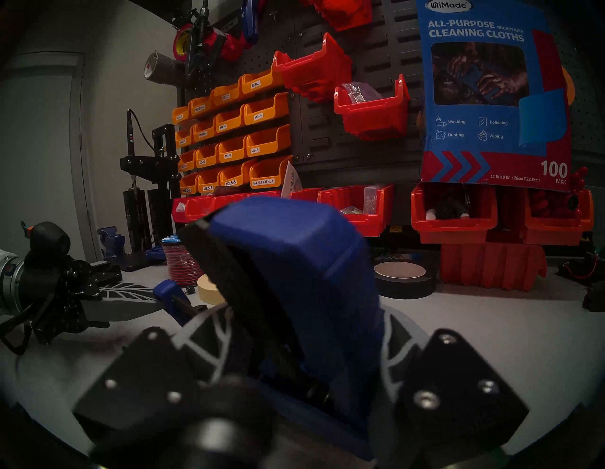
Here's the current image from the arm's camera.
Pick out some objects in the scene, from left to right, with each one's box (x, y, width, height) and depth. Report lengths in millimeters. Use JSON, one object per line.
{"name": "red wire spool", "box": [162, 235, 41, 52], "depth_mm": 406}
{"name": "orange plastic bin", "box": [178, 150, 17, 22], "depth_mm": 694}
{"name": "orange plastic bin", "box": [179, 173, 19, 23], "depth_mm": 697}
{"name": "orange plastic bin", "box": [194, 144, 24, 25], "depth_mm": 656}
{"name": "beige tape roll", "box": [197, 274, 28, 31], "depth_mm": 332}
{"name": "orange plastic bin", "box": [197, 168, 25, 26], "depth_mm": 660}
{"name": "orange plastic bin", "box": [217, 136, 30, 27], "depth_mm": 603}
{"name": "orange plastic bin", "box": [220, 159, 36, 28], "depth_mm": 572}
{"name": "orange plastic bin", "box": [244, 92, 45, 33], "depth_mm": 495}
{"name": "orange plastic bin", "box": [245, 124, 46, 33], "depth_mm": 557}
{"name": "orange plastic bin", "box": [250, 155, 42, 34], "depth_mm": 583}
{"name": "red plastic bin", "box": [273, 33, 79, 70], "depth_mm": 370}
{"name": "red plastic bin", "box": [311, 0, 61, 31], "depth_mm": 381}
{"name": "red plastic bin", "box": [317, 185, 77, 52], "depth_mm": 331}
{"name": "red plastic bin", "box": [334, 74, 76, 67], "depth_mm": 323}
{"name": "black tape roll", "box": [374, 261, 62, 38], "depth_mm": 322}
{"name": "red plastic bin", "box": [411, 183, 87, 61], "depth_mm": 261}
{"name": "red plastic bin", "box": [440, 242, 107, 49], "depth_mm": 282}

